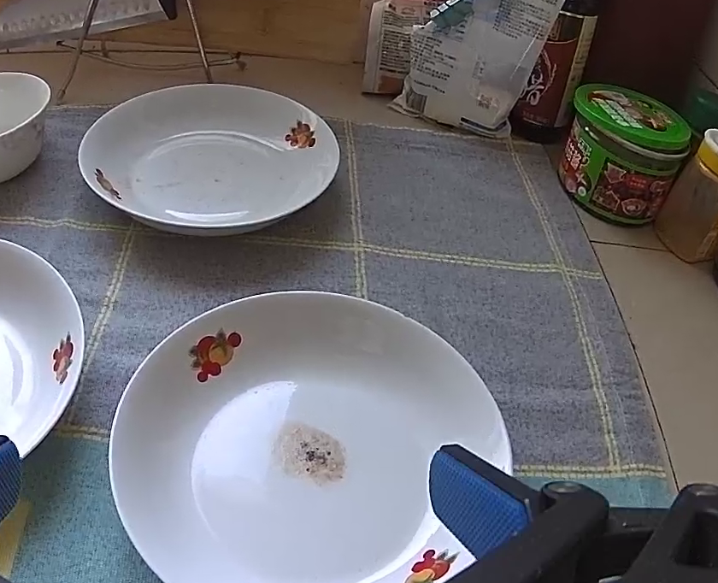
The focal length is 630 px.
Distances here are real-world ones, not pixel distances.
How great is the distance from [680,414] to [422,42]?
0.353m

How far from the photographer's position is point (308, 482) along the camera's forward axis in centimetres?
28.6

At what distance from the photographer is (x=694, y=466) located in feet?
1.094

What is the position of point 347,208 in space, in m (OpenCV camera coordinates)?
(-0.007, -0.058, 0.442)

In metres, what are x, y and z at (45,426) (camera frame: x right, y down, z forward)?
(-0.136, 0.061, 0.252)

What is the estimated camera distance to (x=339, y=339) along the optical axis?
33.2cm

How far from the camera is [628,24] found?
0.487 m

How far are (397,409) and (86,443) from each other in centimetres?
15.5

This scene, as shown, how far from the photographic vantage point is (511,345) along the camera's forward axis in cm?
37.4

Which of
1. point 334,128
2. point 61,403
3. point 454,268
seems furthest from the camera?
point 334,128

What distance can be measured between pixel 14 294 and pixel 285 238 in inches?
6.84

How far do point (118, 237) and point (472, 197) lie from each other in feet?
0.847

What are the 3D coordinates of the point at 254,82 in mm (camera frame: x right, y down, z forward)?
(-92, -193, 561)

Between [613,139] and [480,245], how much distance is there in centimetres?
13.7

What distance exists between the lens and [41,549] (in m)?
0.240

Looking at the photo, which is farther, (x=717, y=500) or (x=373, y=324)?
(x=373, y=324)

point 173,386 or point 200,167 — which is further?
point 200,167

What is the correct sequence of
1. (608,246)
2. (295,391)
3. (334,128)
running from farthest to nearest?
(334,128)
(608,246)
(295,391)

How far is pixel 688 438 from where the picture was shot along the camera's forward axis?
34.8 cm

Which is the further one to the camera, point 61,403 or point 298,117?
point 298,117

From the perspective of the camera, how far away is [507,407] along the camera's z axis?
341mm

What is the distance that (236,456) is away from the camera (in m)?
0.289

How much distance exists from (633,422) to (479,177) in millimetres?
233
